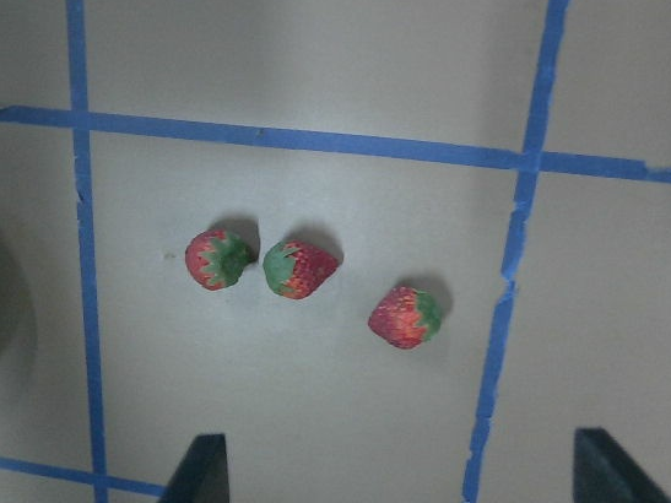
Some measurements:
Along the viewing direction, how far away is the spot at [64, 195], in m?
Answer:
The camera is 0.324 m from the spot at [64, 195].
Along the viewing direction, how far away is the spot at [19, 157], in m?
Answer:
The camera is 0.321 m from the spot at [19, 157].
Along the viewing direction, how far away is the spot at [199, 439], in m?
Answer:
The camera is 0.144 m from the spot at [199, 439].
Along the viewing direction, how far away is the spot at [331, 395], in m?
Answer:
The camera is 0.336 m from the spot at [331, 395].
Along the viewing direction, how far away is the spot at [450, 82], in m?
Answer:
The camera is 0.272 m from the spot at [450, 82].
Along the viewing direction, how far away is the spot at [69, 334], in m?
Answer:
The camera is 0.352 m from the spot at [69, 334].
